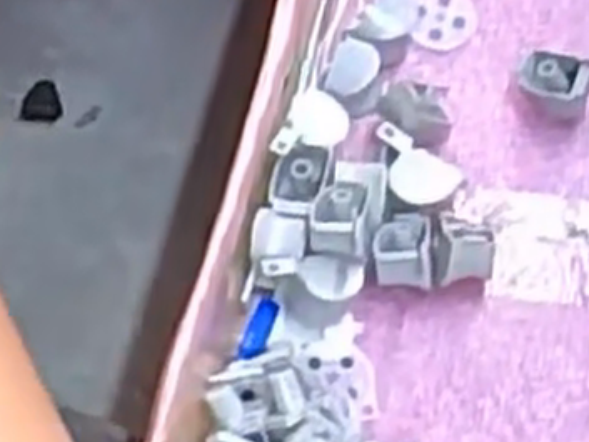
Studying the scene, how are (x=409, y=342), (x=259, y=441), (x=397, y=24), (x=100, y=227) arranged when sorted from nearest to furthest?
(x=259, y=441) < (x=409, y=342) < (x=397, y=24) < (x=100, y=227)

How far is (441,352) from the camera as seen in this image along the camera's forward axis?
456mm

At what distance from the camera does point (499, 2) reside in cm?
52.1

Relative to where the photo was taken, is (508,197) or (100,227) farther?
(100,227)

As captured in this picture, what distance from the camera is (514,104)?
49.8 centimetres

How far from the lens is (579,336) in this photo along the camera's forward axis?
456 millimetres

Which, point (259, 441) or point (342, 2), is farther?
point (342, 2)

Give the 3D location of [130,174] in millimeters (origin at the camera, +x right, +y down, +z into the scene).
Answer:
(-153, -44, 1231)

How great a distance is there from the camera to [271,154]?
17.99 inches

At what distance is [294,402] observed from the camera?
42.2cm

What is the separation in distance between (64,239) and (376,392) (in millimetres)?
756

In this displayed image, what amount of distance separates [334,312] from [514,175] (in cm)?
9.0

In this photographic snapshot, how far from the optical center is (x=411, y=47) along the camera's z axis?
20.00 inches

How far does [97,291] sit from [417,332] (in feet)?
2.313

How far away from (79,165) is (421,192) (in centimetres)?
81.2

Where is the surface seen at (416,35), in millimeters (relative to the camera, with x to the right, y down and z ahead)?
(48, -72, 511)

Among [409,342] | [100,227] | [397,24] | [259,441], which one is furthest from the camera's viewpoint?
[100,227]

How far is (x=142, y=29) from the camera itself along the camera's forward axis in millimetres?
1319

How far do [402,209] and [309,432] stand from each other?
0.307ft

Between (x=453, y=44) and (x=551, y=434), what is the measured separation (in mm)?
163

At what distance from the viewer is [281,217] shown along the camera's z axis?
0.457 m

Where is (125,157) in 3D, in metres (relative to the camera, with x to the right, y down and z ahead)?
(-0.160, -0.060, 1.246)

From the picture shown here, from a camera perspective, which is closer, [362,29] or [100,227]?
[362,29]
